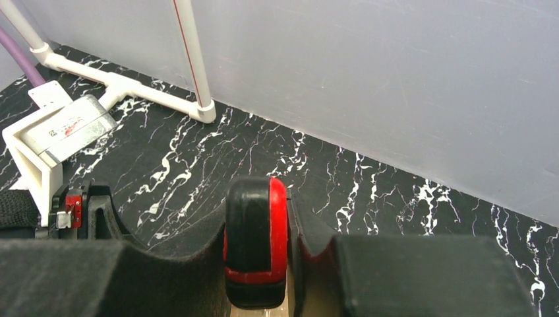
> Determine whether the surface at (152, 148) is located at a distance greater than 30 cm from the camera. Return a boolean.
True
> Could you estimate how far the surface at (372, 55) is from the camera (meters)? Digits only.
0.402
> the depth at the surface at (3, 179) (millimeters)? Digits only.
475
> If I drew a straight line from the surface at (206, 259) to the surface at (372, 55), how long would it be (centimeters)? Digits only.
40.4
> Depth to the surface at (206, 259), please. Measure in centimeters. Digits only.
6.7
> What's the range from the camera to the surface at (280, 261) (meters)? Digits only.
0.092
